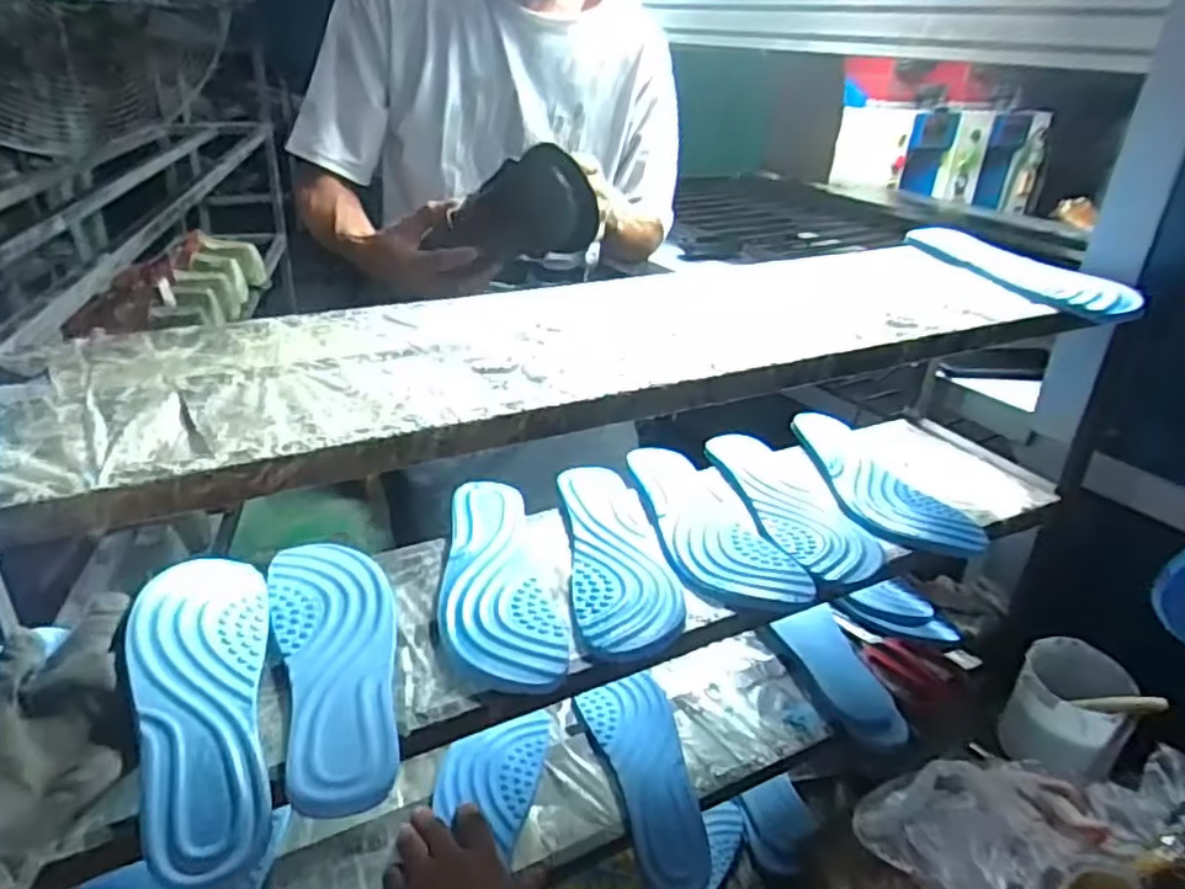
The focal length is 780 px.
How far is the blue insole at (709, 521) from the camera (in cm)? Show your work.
Endpoints: (631, 451), (776, 610)
Actual size: about 19.2 cm
Size in pixels = sqrt((776 - 631)^2 + (610 - 451)^2) = 215 px
Distance = focal length * actual size / size in pixels = 780 * 19.2 / 215 = 69.7 cm
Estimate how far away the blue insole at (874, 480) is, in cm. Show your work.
Endpoints: (793, 419), (974, 555)
Actual size: about 22.4 cm
Size in pixels = sqrt((974 - 793)^2 + (555 - 419)^2) = 226 px
Distance = focal length * actual size / size in pixels = 780 * 22.4 / 226 = 77.3 cm
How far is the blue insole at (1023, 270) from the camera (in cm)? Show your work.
Endpoints: (904, 237), (1140, 314)
Actual size: about 22.5 cm
Size in pixels = sqrt((1140 - 904)^2 + (314 - 237)^2) = 248 px
Distance = focal length * actual size / size in pixels = 780 * 22.5 / 248 = 70.8 cm
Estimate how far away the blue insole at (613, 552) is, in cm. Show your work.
Endpoints: (605, 468), (628, 661)
Actual size: about 16.0 cm
Size in pixels = sqrt((628 - 605)^2 + (661 - 468)^2) = 194 px
Distance = focal length * actual size / size in pixels = 780 * 16.0 / 194 = 64.3 cm
